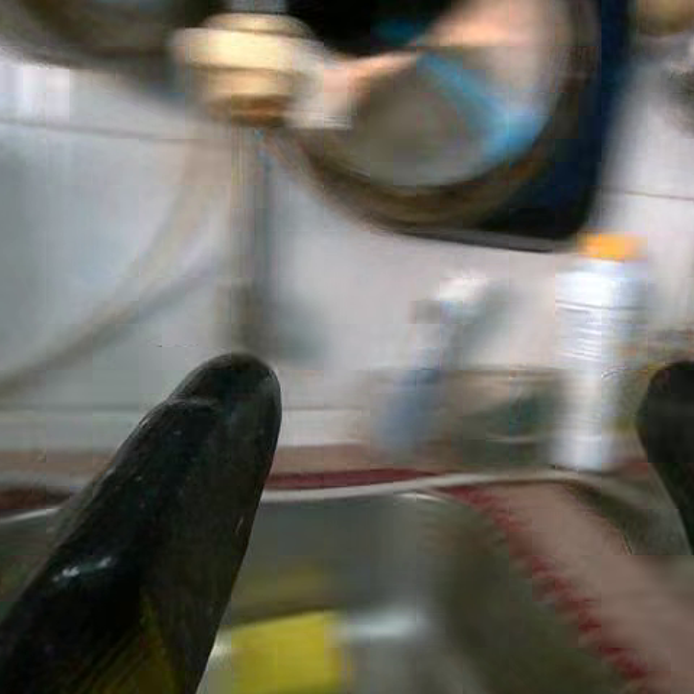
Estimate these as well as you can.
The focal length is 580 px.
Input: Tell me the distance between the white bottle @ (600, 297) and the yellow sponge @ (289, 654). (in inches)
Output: Roughly 16.0 in in a straight line.
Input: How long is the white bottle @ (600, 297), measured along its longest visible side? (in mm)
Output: About 227 mm, I think.
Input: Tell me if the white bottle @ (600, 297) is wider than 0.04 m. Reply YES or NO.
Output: YES
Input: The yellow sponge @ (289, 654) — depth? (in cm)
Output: Close to 46.9 cm.
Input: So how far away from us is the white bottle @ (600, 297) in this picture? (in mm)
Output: I'd say 535 mm.
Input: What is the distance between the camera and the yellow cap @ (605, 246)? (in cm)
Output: Close to 55.0 cm.
